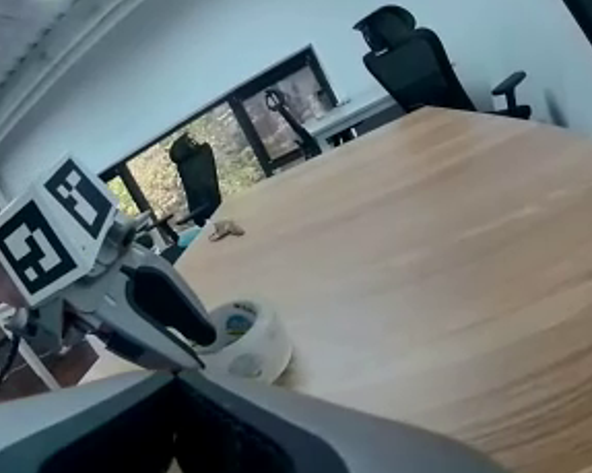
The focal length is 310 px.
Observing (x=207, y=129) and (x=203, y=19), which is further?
(x=207, y=129)

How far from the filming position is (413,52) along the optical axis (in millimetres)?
1278

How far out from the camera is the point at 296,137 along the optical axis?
10.561 feet

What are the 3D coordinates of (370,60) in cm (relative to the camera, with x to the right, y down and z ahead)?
(41.5, -85.4, 150.8)

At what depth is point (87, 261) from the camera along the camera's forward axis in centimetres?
15.7

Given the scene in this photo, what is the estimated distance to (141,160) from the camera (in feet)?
10.687

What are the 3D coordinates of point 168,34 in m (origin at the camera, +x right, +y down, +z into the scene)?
(-1.123, -2.023, 2.549)

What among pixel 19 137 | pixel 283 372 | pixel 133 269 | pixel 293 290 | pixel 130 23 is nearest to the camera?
pixel 133 269

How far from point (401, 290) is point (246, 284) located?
0.763 feet

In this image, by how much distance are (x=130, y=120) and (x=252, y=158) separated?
4.627 ft

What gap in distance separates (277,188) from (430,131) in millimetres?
450

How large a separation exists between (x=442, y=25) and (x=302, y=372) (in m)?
2.759

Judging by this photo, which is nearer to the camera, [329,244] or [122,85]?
[329,244]

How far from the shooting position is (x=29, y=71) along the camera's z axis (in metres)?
1.932

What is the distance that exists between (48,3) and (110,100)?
122.0 cm

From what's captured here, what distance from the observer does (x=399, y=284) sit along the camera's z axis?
34.7 centimetres

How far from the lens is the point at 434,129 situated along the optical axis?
810 millimetres

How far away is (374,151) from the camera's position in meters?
0.861

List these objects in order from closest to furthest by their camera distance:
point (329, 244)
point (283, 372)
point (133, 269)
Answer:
1. point (133, 269)
2. point (283, 372)
3. point (329, 244)

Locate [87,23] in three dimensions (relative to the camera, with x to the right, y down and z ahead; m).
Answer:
(-1.555, -1.784, 1.821)

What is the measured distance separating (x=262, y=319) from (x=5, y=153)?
4801mm

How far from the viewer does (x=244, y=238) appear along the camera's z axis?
0.669 m
